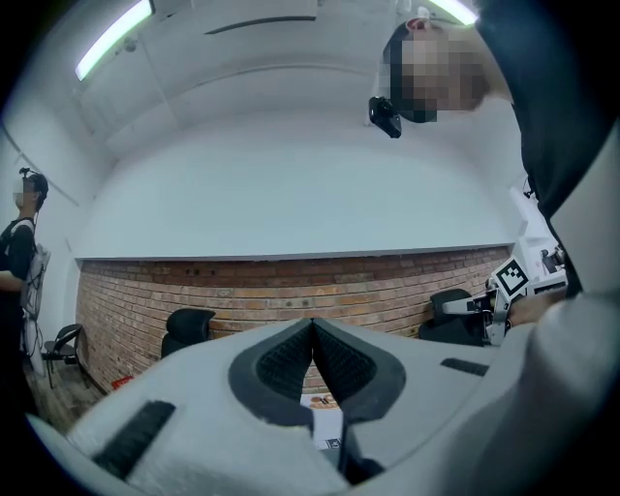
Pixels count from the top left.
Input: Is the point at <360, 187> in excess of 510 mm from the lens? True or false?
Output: true
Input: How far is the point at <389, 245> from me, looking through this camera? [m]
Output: 0.710 m
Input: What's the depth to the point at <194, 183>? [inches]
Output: 32.7 in
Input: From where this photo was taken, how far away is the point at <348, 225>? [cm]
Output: 74.1 cm
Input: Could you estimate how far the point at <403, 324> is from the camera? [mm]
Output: 693 mm
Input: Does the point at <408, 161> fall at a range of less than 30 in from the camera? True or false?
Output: false
